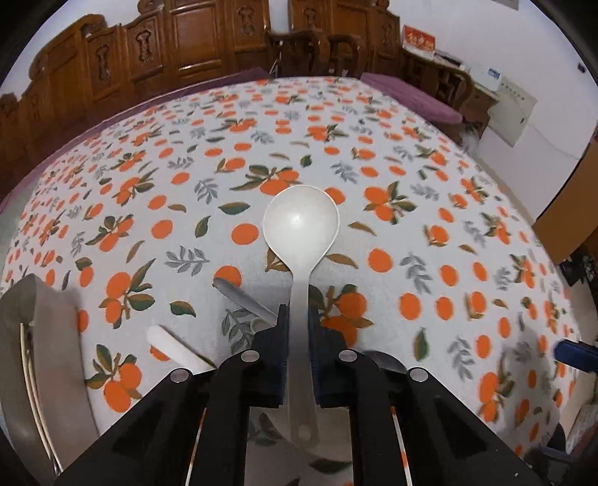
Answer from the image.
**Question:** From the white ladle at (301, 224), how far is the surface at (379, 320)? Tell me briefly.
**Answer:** I get 3.4 in.

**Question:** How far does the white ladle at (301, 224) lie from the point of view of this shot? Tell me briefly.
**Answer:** It's 6.5 in away.

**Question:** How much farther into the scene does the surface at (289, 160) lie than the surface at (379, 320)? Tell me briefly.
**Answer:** Around 3.4 in deeper.

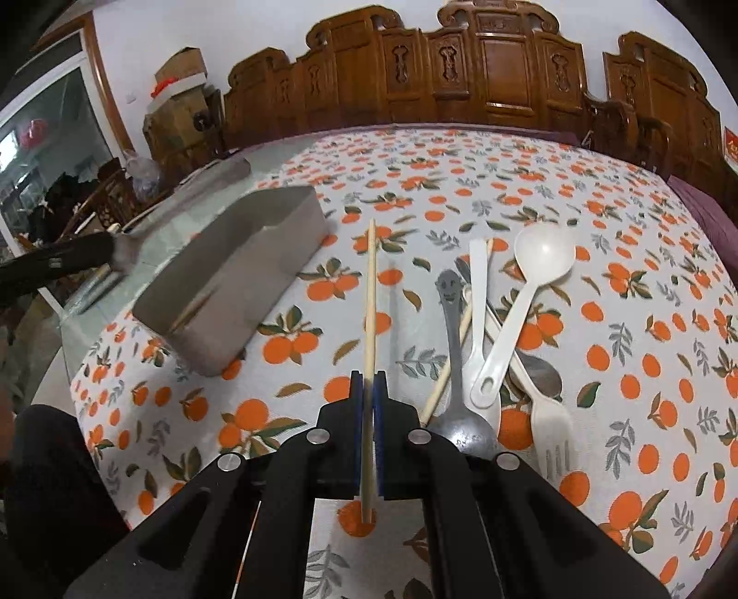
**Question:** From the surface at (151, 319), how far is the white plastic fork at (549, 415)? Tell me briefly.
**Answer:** I get 13.1 in.

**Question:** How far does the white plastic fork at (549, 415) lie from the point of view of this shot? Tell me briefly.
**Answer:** It's 4.5 in away.

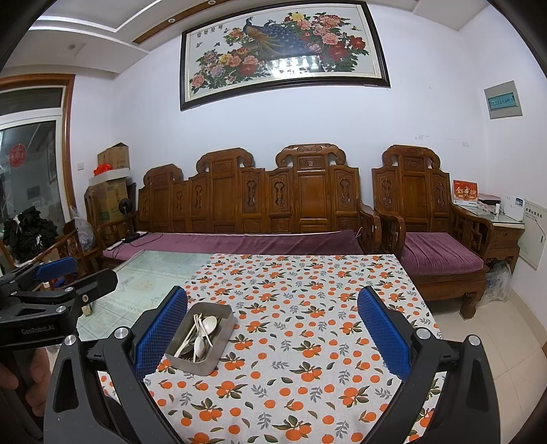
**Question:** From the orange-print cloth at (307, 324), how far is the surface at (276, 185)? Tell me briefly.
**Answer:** I get 47.4 in.

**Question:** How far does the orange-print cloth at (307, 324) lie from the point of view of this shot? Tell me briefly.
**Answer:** It's 20.3 in away.

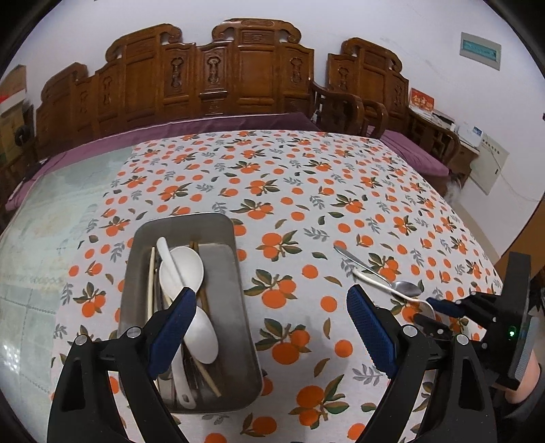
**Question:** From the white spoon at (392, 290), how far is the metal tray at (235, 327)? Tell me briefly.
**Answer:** I get 8.0 in.

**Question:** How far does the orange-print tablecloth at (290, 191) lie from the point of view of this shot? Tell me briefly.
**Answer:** It's 14.8 in away.

